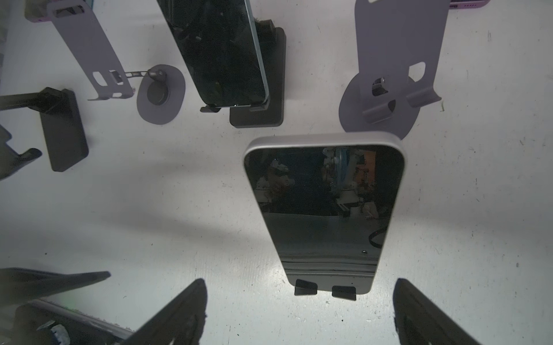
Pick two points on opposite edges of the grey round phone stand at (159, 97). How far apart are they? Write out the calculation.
Physical span ≈ 8.5 cm
Opposite edges: (153, 123), (168, 65)
Span in the image = √((168 − 153)² + (123 − 65)²) = 60 px
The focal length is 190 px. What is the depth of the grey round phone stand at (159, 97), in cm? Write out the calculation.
Depth = focal length × physical span ÷ span in the image = 190 × 8.5 ÷ 60 = 26.9 cm
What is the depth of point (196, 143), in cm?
27.0
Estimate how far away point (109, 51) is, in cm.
19.7
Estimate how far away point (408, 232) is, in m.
0.205
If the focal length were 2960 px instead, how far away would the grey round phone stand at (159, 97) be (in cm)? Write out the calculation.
Depth = focal length × physical span ÷ span in the image = 2960 × 8.5 ÷ 60 = 419.3 cm
